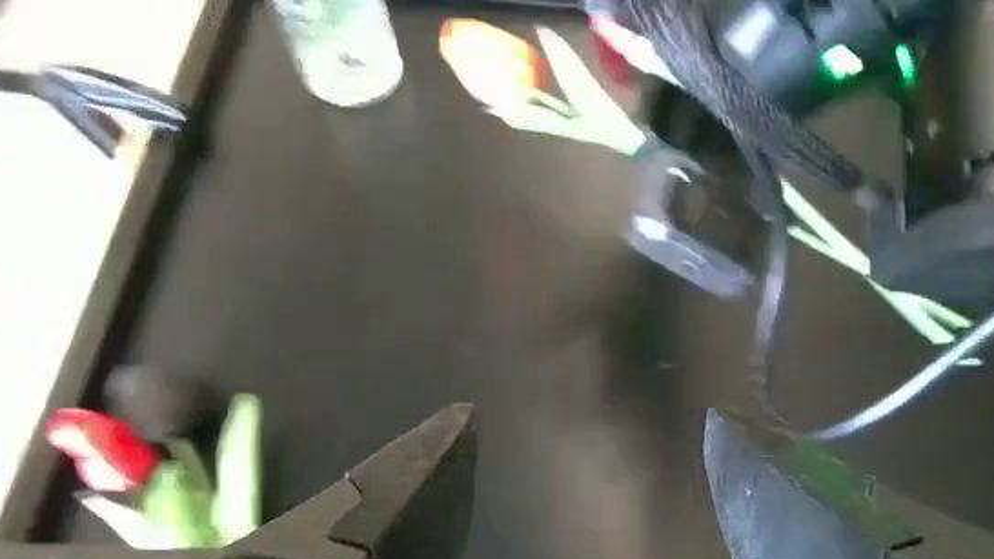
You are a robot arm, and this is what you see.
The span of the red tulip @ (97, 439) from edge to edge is 32 millimetres.
